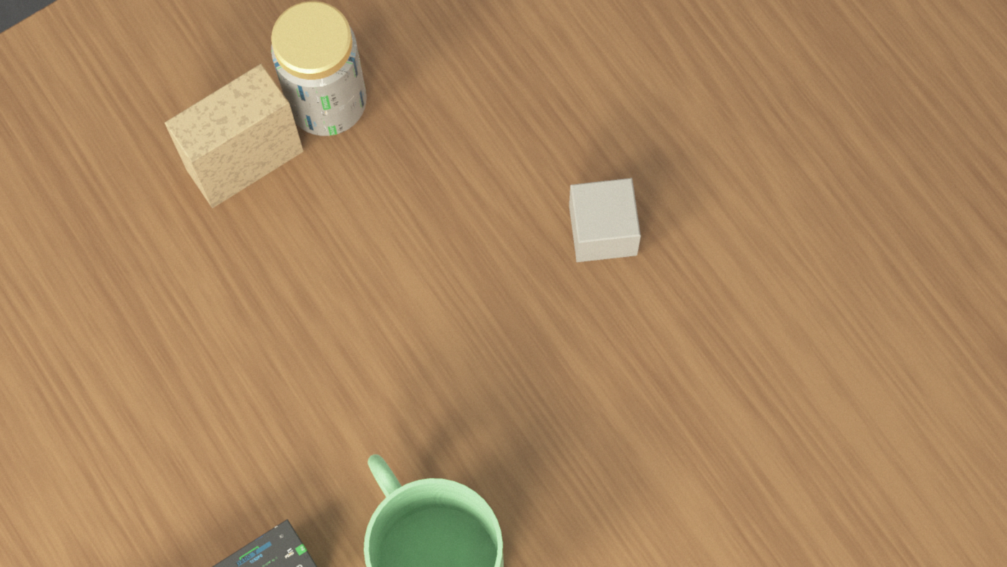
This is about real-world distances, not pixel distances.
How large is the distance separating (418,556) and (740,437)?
0.796ft

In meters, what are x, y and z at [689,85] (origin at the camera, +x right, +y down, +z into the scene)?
(0.140, -0.149, 1.389)

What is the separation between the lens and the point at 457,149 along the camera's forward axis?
137.5 cm

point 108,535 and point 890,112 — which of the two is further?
point 890,112

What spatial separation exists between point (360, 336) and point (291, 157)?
0.148m

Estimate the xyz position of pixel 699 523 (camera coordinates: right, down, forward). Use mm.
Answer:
(137, 168, 1286)

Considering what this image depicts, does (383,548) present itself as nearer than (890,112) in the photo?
Yes

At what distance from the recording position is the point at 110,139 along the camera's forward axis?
1379 millimetres

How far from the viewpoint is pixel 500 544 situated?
119.4 cm

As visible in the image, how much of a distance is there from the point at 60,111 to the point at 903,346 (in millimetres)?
648

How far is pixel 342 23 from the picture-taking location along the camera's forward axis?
1282 millimetres

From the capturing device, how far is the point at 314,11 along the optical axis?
1.285 m

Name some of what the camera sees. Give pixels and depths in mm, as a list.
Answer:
- block (604,219): 1309 mm
- box (236,135): 1282 mm

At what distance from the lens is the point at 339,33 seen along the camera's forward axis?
1279 millimetres

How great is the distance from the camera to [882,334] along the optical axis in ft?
4.353

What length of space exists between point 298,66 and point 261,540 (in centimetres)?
32.6

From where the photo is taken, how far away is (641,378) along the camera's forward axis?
1.318 metres
